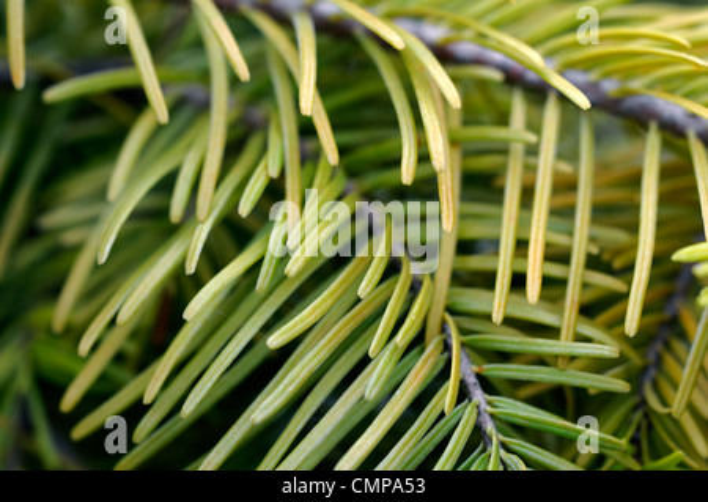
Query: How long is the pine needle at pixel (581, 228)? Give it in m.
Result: 0.033
